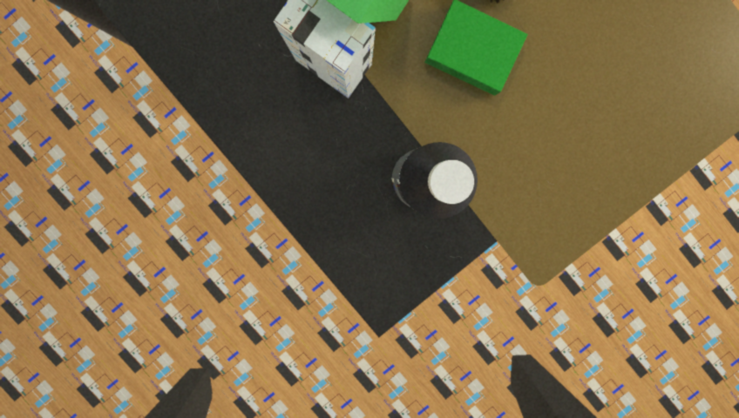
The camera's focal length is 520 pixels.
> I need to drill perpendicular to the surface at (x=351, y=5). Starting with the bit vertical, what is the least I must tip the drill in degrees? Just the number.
20
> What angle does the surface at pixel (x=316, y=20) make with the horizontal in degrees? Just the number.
0
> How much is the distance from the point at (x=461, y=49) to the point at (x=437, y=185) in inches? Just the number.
8.6
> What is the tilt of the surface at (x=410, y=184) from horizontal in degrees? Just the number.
65
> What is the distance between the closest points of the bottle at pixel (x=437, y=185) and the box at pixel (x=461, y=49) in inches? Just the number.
3.2
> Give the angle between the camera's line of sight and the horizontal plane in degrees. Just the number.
86
